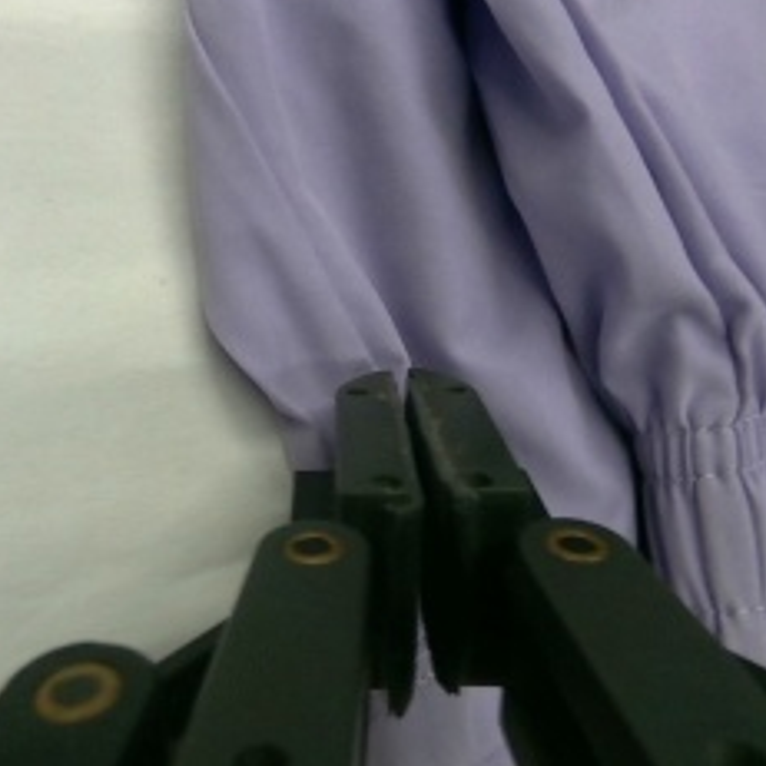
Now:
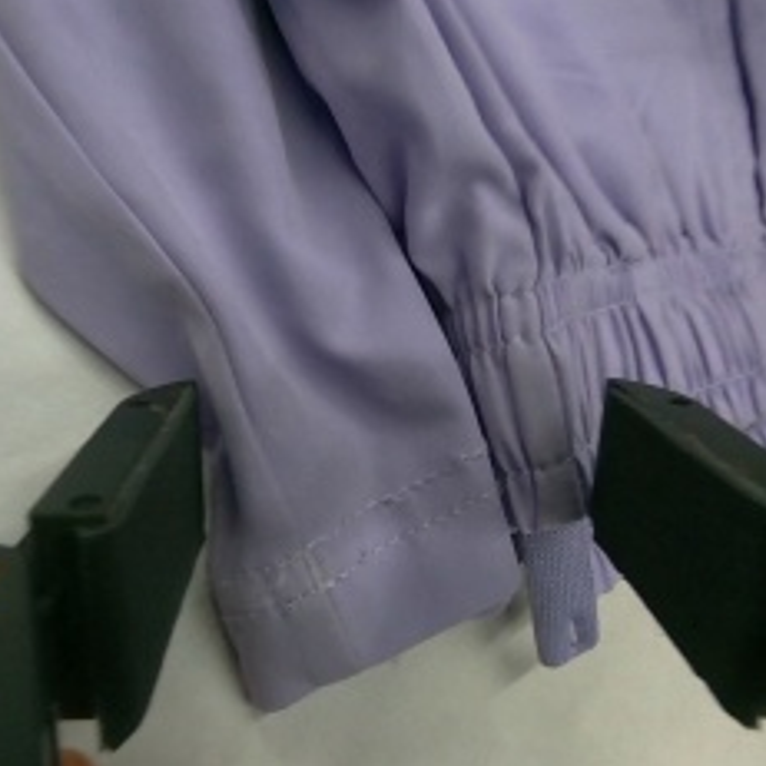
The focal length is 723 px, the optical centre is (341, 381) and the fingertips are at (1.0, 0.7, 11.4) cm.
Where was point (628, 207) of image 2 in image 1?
out of view
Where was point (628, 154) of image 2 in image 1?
out of view
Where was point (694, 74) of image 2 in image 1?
out of view
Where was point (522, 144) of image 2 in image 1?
[730, 279]
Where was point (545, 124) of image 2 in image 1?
[751, 248]
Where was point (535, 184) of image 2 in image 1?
[743, 322]
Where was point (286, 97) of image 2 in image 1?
[482, 212]
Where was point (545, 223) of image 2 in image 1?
[751, 360]
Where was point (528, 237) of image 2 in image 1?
[730, 372]
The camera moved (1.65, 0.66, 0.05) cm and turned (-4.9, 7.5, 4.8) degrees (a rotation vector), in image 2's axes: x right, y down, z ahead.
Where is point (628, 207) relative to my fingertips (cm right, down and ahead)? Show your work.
In image 1: out of view, so can't triangulate
Depth by eye ~ 13.0 cm
Right of the camera = (x - centre x) * depth / focal length = (628 - 341) * 13.0 / 723 = 5.2 cm
Down from the camera = (y - centre y) * depth / focal length = (207 - 381) * 13.0 / 723 = -3.1 cm
From the fingertips = (right, down, depth) - fingertips = (5.2, -3.1, 13.0) - (1.0, 0.7, 11.4) = (4.2, -3.8, 1.6) cm
Would the fingertips close on that exact spot? no
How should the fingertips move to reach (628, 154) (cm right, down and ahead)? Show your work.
In image 1: out of view, so can't triangulate
Depth by eye ~ 13.6 cm
Right of the camera = (x - centre x) * depth / focal length = (628 - 341) * 13.6 / 723 = 5.4 cm
Down from the camera = (y - centre y) * depth / focal length = (154 - 381) * 13.6 / 723 = -4.3 cm
From the fingertips = (right, down, depth) - fingertips = (5.4, -4.3, 13.6) - (1.0, 0.7, 11.4) = (4.4, -5.0, 2.2) cm
Would the fingertips close on that exact spot? no
